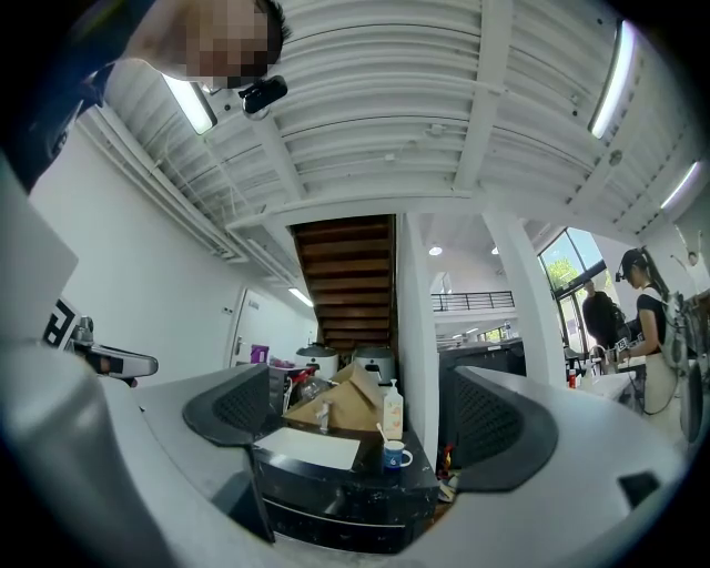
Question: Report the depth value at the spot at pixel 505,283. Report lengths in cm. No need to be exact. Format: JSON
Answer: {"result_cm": 522}

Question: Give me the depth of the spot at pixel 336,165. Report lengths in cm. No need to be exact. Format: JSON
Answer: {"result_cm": 138}

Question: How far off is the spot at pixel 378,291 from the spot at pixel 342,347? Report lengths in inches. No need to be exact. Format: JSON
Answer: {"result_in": 51}

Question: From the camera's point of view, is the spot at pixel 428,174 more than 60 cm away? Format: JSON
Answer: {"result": true}

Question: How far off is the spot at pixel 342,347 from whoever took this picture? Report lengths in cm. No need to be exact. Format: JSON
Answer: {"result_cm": 292}

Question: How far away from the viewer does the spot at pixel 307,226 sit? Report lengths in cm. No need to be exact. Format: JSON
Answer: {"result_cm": 199}

